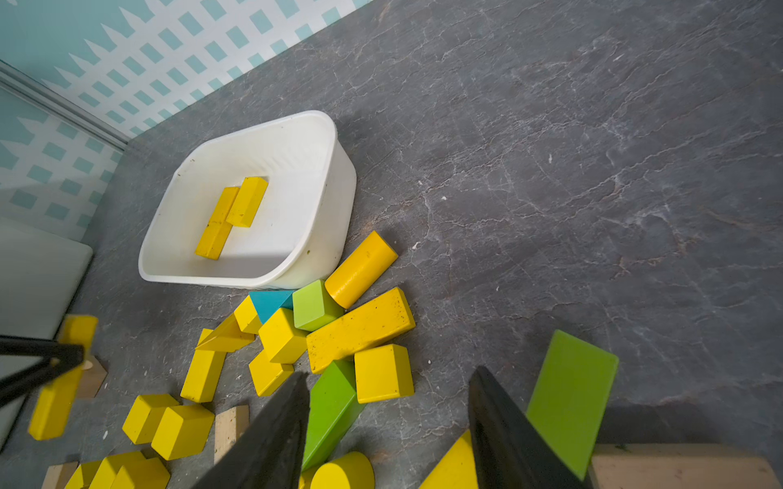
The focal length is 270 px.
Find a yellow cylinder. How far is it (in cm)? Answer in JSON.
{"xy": [346, 472], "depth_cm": 16.8}
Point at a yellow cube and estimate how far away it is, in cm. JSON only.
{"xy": [186, 421], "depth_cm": 23.8}
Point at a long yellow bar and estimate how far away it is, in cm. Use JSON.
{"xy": [379, 320], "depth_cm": 21.1}
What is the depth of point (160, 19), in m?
0.505
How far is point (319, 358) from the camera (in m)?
0.221
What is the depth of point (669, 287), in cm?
15.9
